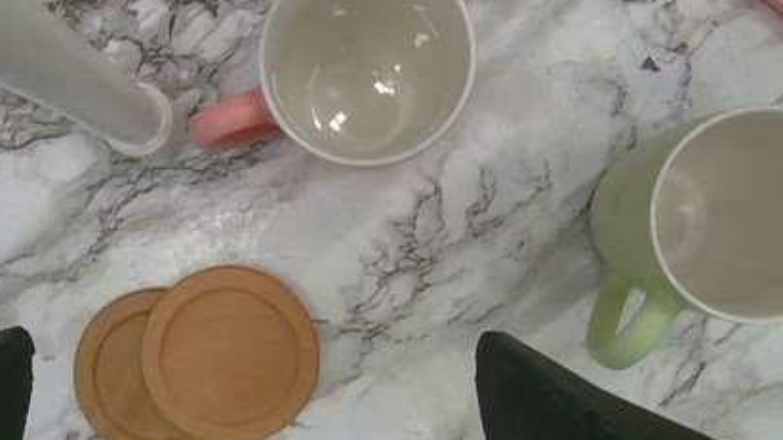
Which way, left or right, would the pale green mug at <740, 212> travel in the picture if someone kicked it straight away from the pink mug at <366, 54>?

Right

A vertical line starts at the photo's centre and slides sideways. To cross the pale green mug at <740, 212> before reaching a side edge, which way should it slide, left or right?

Right

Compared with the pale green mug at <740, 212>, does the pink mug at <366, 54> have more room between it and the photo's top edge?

No

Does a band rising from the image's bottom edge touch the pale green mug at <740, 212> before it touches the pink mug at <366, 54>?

Yes

